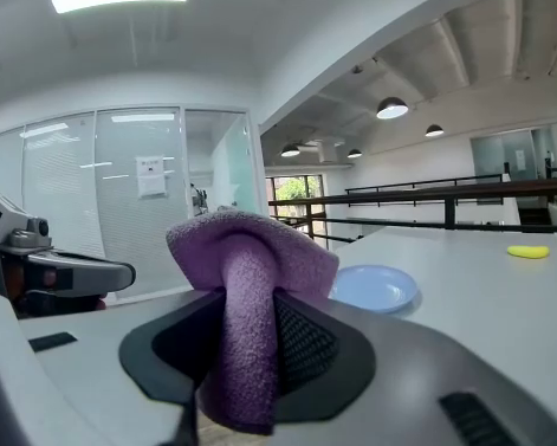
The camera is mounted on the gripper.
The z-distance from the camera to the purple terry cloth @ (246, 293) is 9.4 cm.
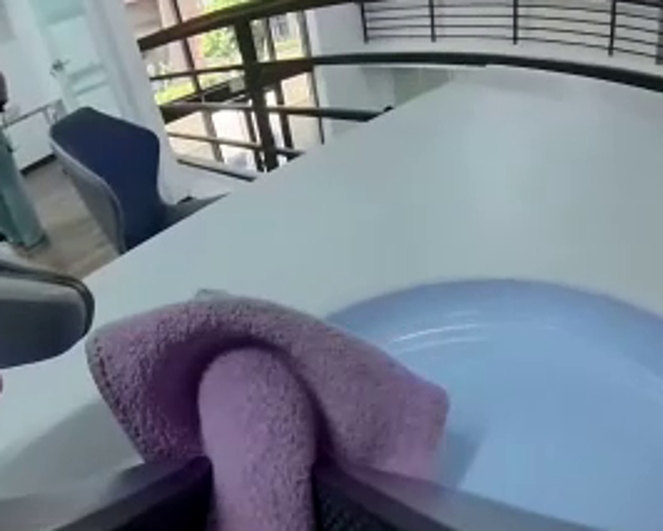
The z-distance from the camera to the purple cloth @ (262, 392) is 9.8 cm.
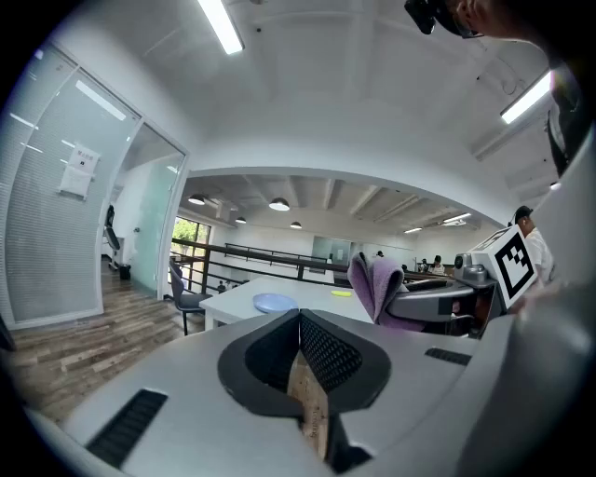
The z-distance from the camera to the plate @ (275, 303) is 78.4 cm.
